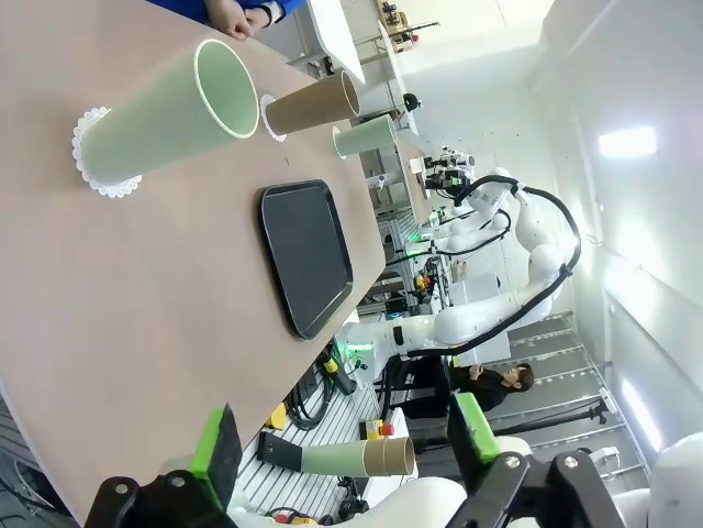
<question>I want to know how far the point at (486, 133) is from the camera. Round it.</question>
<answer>517 centimeters</answer>
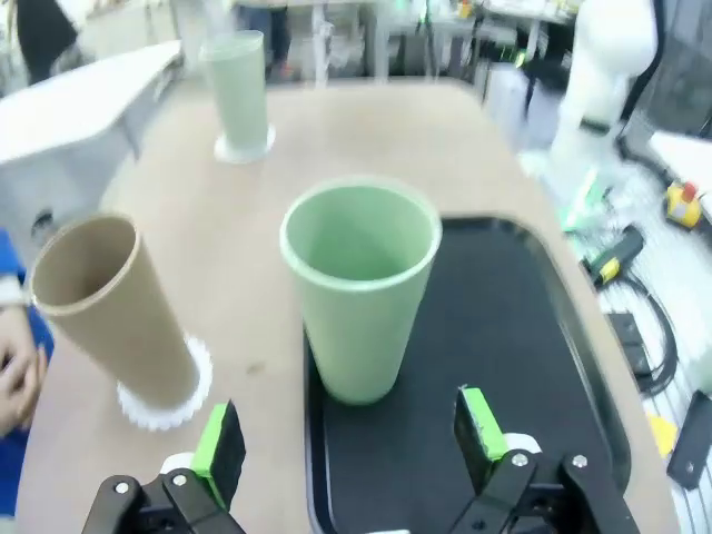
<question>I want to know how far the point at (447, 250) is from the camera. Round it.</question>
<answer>43 centimeters</answer>
